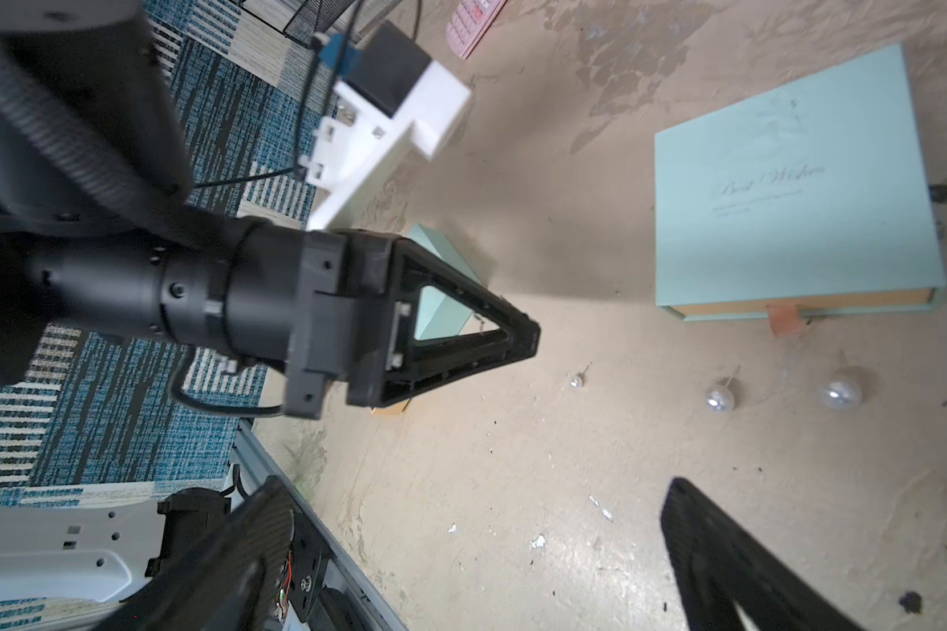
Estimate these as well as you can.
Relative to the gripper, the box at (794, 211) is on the right.
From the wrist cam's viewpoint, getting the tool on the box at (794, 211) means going up.
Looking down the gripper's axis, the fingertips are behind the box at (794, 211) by 3.8 inches.
